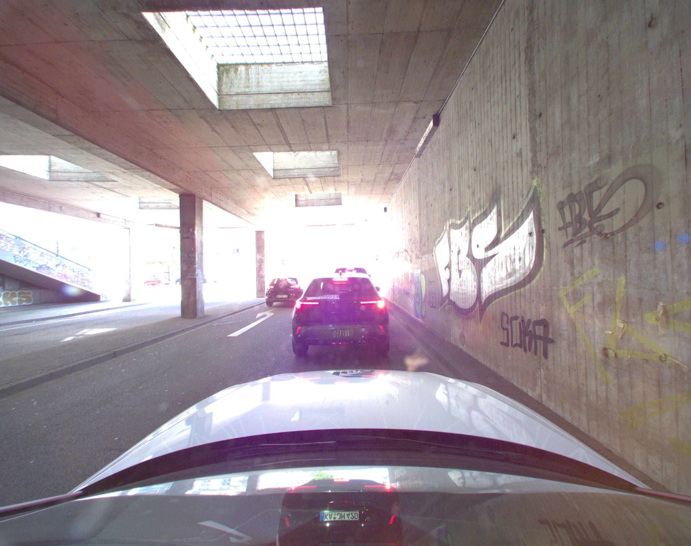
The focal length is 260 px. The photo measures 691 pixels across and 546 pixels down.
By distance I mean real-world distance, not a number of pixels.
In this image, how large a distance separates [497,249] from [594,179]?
1478mm

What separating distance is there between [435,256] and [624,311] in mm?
4236

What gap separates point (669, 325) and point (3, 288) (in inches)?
861

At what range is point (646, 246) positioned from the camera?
5.87 ft

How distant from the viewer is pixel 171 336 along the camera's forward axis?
252 inches

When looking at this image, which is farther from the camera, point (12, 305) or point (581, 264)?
point (12, 305)

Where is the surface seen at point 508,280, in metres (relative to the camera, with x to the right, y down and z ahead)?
(2.04, 0.12, 3.34)

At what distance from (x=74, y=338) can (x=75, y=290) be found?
12.2 meters

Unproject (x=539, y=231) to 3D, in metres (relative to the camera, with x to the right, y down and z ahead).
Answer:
(2.03, -0.43, 2.77)

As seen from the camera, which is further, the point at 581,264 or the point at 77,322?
the point at 77,322

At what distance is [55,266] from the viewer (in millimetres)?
13197

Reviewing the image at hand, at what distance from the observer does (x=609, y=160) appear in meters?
2.02

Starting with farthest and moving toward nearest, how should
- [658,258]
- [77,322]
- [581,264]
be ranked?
1. [77,322]
2. [581,264]
3. [658,258]

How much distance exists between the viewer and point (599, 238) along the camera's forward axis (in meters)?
2.11

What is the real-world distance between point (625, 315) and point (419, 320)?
18.9 feet

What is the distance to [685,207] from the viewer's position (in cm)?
158

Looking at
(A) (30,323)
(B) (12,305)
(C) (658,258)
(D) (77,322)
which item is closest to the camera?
(C) (658,258)

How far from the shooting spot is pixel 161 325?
728 centimetres

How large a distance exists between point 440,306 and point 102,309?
15887 mm

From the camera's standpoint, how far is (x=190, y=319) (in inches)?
322

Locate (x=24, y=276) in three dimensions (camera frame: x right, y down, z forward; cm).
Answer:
(-1617, 25, 1284)

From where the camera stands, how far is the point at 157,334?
6176mm

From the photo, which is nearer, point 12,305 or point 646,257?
point 646,257
